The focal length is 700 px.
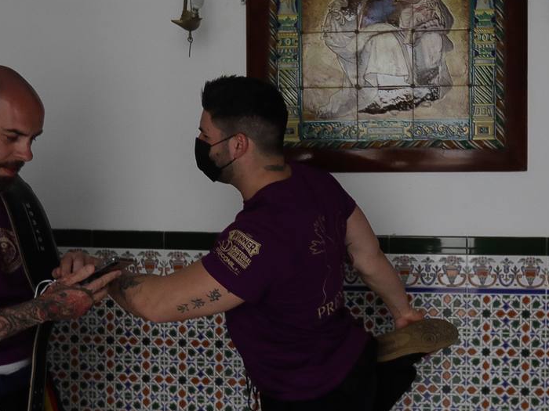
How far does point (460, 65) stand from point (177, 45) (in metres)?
1.08

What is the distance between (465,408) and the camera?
2.62 m

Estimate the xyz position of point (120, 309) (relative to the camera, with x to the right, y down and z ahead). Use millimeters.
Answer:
(-600, 408, 2831)

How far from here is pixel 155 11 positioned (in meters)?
2.76

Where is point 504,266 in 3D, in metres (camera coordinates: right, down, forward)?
(0.85, 0.23, 2.56)

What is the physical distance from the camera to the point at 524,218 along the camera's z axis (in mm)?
2547

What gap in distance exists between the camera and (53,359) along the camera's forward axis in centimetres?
293

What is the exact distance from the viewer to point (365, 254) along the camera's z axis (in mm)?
2266

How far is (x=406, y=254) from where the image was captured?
8.61 ft

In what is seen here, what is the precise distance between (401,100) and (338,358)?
1.05m

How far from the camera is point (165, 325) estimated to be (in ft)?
9.18

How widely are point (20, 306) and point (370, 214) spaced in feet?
4.21

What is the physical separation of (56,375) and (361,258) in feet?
4.66

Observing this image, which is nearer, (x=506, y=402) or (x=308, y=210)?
(x=308, y=210)

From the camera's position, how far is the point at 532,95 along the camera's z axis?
8.24ft

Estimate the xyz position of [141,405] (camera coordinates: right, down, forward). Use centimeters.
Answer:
(-52, 79, 285)

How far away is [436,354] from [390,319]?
8.5 inches

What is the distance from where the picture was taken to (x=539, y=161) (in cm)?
253

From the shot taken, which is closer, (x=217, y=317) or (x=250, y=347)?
(x=250, y=347)

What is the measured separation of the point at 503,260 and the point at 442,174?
39cm

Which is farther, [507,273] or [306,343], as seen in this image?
[507,273]
